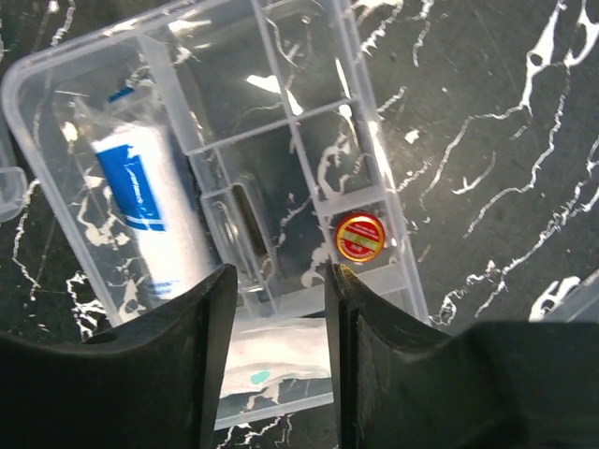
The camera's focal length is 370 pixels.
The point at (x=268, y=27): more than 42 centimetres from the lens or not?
nope
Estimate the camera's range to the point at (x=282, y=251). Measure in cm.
20.1 centimetres
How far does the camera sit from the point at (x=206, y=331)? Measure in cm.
8.9 centimetres
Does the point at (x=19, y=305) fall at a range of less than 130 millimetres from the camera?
nope
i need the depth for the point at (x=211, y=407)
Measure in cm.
9.5 centimetres
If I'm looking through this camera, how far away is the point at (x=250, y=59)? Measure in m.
0.175 metres
